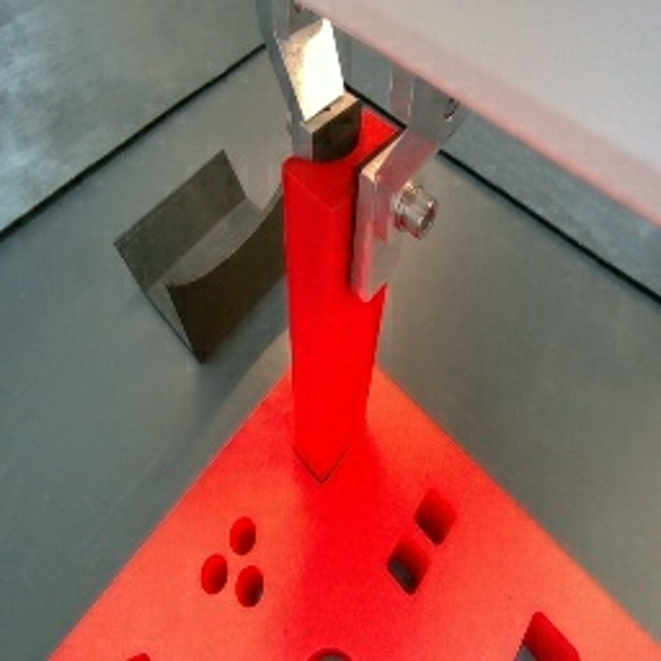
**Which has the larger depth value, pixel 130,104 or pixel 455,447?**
pixel 130,104

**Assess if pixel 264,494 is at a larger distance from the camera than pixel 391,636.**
yep

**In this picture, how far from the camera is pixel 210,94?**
approx. 48.1 cm

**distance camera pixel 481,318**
approx. 33.3 cm

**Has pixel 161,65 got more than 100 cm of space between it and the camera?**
nope

